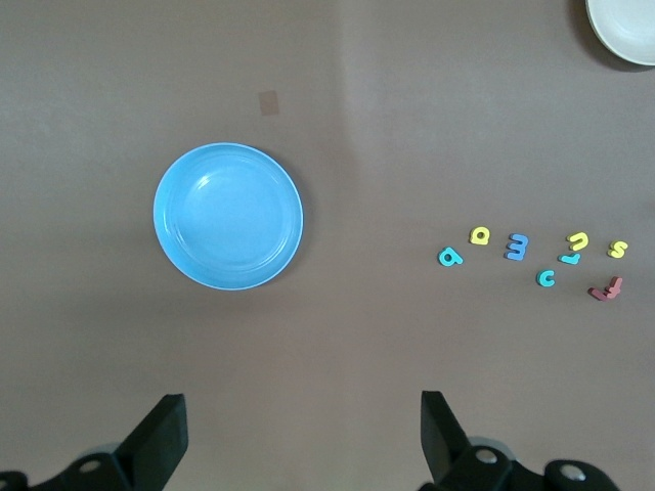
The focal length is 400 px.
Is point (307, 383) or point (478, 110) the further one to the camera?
point (307, 383)

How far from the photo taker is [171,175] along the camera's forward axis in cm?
51.7

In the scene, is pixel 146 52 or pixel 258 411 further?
pixel 258 411

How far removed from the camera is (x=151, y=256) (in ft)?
1.842

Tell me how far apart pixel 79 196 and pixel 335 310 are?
390 mm

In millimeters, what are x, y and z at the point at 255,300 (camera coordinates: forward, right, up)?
(578, -110, -73)

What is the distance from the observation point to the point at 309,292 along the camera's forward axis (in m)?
0.577

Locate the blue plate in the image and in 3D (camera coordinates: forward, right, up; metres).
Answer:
(227, 215), at (0.546, -0.142, 0.048)

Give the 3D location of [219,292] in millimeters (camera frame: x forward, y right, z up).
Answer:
(575, -161, -61)

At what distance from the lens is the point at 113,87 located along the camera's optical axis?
1.678 ft

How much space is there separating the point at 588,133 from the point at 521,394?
399mm

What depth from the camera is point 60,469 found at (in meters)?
0.638

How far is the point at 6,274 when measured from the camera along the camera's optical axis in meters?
0.564

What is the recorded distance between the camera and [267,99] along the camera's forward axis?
0.518 metres

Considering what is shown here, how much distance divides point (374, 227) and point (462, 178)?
5.43 inches

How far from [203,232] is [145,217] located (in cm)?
8.3

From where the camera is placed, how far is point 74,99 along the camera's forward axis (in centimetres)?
51.4

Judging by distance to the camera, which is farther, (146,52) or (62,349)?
(62,349)
